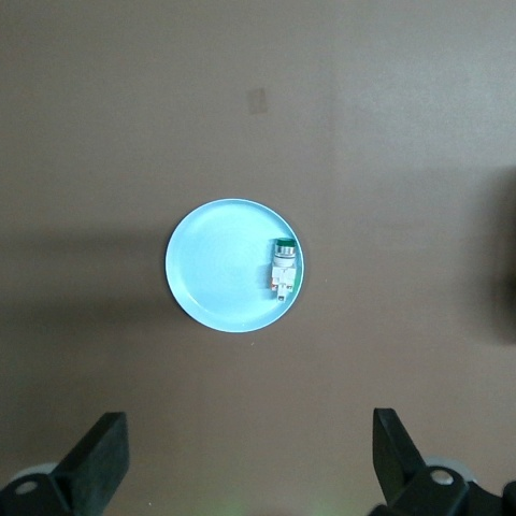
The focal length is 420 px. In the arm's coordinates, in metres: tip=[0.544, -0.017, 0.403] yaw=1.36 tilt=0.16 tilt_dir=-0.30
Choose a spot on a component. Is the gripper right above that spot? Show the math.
Component: at (284, 270)
Going straight down, the gripper lands at: (275, 234)
Error right in the picture ≈ 0.012 m
Error up in the picture ≈ -0.041 m
Picture right, in the arm's axes = (cos(yaw), sin(yaw)) = (cos(1.36), sin(1.36)) = (0.209, 0.978)
Picture up, in the arm's axes = (-sin(yaw), cos(yaw)) = (-0.978, 0.209)
Move = error right × picture right + error up × picture up = 0.012 × (0.209, 0.978) + (-0.041) × (-0.978, 0.209) = (0.043, 0.003) m
Goal = tip + move = (0.544, -0.017) + (0.043, 0.003) = (0.587, -0.014) m
Distance to move = √(0.043² + 0.003²) = 0.043 m
Lined up (within 0.02 m)? 0.043 ≥ 0.02, so no
